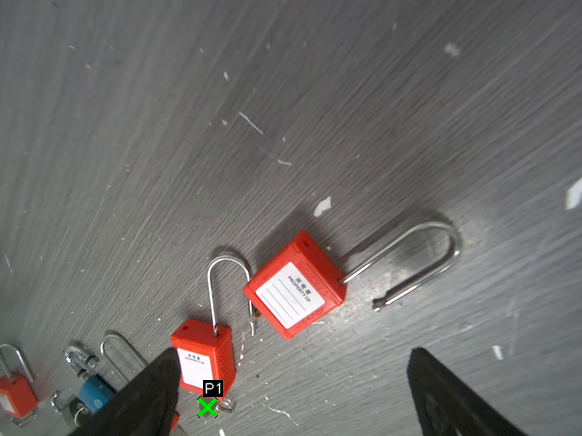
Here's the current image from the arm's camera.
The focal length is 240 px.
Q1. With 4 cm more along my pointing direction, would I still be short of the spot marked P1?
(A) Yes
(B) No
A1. A

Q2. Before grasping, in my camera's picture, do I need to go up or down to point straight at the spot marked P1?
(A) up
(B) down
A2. B

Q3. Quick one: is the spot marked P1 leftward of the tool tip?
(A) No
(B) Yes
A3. B

